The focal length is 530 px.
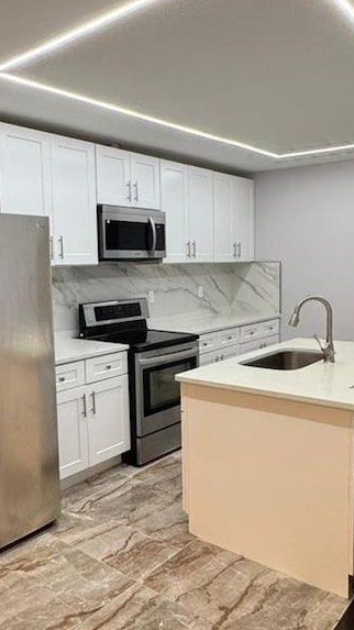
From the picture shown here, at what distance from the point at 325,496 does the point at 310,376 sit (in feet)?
1.92

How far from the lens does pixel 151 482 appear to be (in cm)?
354

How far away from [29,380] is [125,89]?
1.64m

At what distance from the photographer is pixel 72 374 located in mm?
3261

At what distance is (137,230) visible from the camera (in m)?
3.99

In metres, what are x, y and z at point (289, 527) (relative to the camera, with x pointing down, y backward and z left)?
(0.99, -2.51, -0.52)

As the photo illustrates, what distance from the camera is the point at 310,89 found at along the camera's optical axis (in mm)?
2964

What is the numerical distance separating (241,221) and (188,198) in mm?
946

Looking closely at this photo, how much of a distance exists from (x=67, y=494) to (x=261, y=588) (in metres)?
1.46

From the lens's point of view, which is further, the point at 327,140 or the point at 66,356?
the point at 327,140

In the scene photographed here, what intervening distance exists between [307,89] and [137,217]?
1.52 meters

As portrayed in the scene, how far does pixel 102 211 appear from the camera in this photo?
3.71m

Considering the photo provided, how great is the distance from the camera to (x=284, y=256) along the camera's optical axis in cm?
549

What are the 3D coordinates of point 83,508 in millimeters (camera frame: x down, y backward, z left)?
(1175, -3183, 576)

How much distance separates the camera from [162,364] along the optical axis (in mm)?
3871

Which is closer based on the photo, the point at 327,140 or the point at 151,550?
the point at 151,550

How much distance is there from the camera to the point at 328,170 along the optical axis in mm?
5116

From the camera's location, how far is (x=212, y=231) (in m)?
4.97

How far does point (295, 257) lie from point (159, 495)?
2.98 m

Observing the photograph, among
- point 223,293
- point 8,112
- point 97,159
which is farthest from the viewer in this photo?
point 223,293

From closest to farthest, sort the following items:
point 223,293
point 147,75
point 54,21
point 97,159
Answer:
point 54,21 < point 147,75 < point 97,159 < point 223,293

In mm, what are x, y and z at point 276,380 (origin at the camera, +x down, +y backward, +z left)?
(317, -2578, -473)

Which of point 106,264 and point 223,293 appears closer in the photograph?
point 106,264
